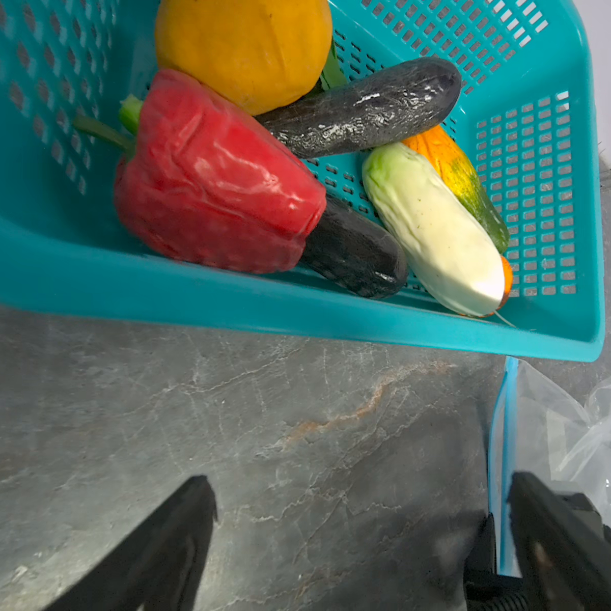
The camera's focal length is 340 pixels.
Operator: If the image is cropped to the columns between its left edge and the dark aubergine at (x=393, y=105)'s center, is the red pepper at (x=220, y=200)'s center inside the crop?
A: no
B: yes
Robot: B
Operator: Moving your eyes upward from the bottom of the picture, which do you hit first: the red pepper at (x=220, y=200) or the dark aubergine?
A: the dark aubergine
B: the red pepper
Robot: B
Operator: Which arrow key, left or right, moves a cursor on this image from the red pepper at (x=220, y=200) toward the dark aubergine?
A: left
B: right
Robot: B
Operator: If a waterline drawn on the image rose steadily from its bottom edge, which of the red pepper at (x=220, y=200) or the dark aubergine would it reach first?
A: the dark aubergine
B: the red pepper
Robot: B
